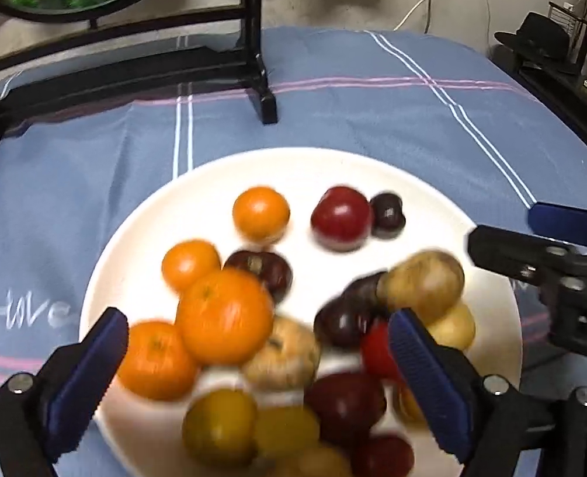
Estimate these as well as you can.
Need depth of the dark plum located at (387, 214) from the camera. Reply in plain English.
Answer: 9.5 inches, roughly.
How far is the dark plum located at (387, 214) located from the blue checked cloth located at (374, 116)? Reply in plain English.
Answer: approx 6.5 inches
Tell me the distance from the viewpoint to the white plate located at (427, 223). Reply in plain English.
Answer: That's 9.7 inches.
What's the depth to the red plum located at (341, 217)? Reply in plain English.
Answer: It's roughly 8.7 inches from the lens.
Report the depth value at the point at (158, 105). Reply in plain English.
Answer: 14.5 inches, roughly.
